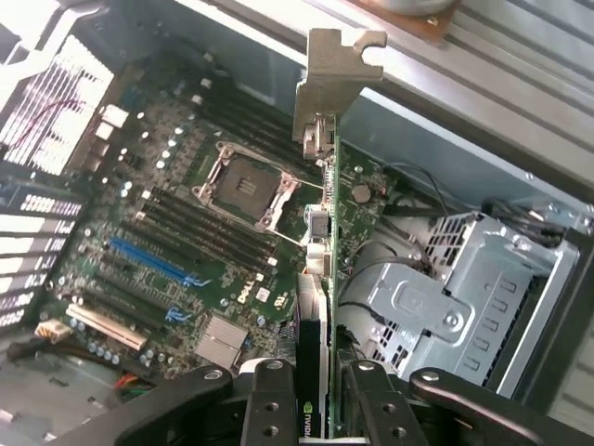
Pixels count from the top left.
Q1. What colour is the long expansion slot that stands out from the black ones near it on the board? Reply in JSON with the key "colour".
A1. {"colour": "blue"}

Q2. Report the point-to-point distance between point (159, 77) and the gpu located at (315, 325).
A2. 370mm

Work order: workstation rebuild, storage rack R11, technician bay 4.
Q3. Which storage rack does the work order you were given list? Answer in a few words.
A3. Rack R11

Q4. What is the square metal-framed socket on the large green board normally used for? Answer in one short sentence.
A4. It holds a processor and connects it to the board.

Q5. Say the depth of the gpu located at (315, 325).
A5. 130mm

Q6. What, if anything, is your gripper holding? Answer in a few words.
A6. A graphics card

